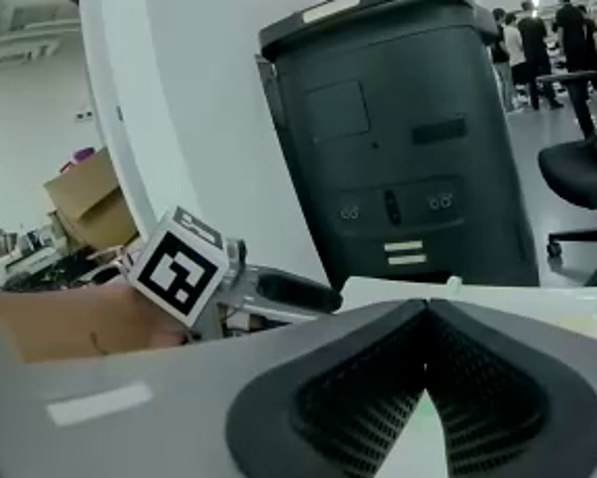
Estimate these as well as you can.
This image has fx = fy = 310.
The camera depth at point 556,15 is 248 cm.
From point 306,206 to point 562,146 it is 91 cm.
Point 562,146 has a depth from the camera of 80 cm.
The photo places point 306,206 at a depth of 88 cm.
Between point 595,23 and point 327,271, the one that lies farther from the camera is point 595,23.
